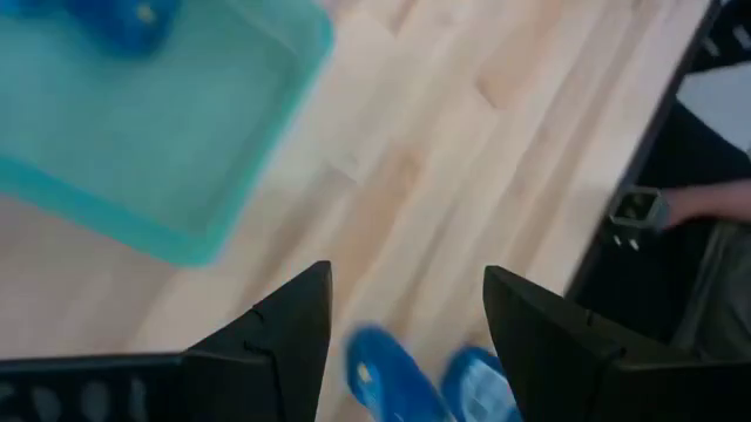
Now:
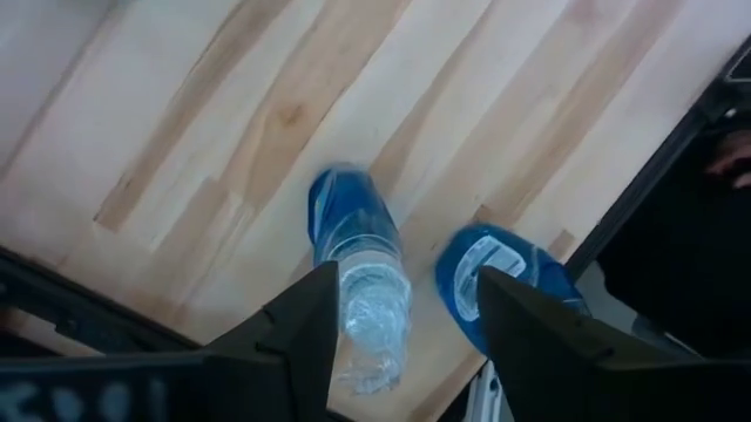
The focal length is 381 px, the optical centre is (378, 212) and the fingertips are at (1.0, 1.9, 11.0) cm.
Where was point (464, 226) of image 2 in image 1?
[457, 349]
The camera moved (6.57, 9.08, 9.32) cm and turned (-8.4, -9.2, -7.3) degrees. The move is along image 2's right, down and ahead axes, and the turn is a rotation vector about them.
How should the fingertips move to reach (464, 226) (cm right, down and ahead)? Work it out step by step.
In image 1: (457, 349)
Lens distortion: small
Without the rotation = (457, 349) rotated by (8.4, 9.2, 7.3) degrees = (504, 306)
Parallax in y = 306 - 226 = 80 px
Pixels from centre = 306 - 212 = 94 px
Depth = (focal length · move down - pixels from centre · move ahead) / parallax = (381 · 9.08 - 94 · 9.32) / 80 = (3459.48 - 876.08) / 80 = 2583.4 / 80 = 32.3 cm
Right of the camera = (x - centre x) · depth / focal length = (464 - 378) · 32.3 / 381 = 7.3 cm
Down from the camera = (y - centre y) · depth / focal length = (226 - 212) · 32.3 / 381 = 1.2 cm
Offset = (right, down, depth) - fingertips = (7.3, 1.2, 32.3) - (1.0, 1.9, 11.0) = (6.3, -0.7, 21.3) cm
Between the fingers? no
